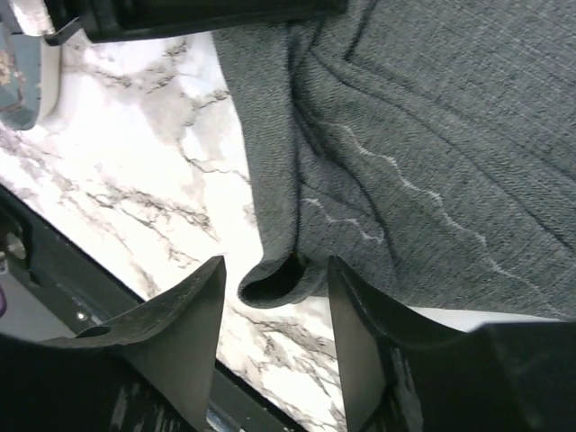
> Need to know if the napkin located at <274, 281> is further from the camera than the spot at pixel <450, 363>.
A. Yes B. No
A
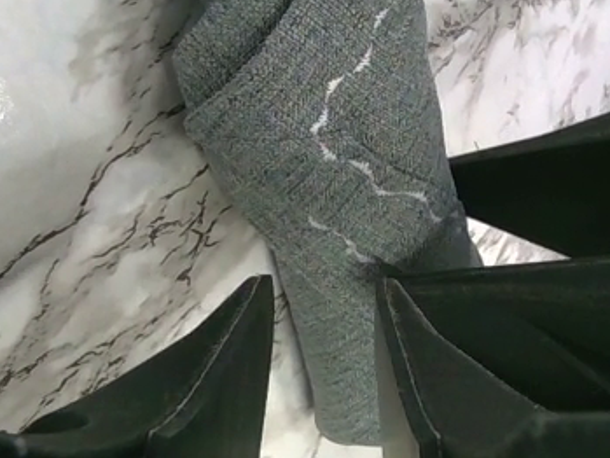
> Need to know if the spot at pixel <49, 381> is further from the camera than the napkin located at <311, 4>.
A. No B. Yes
B
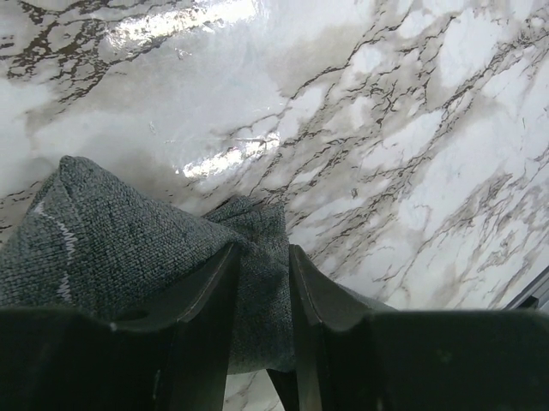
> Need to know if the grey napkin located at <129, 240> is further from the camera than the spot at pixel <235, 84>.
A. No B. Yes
A
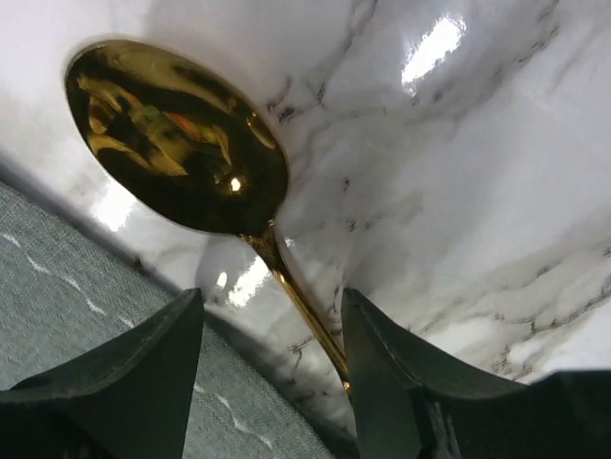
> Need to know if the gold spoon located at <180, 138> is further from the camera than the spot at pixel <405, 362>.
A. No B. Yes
B
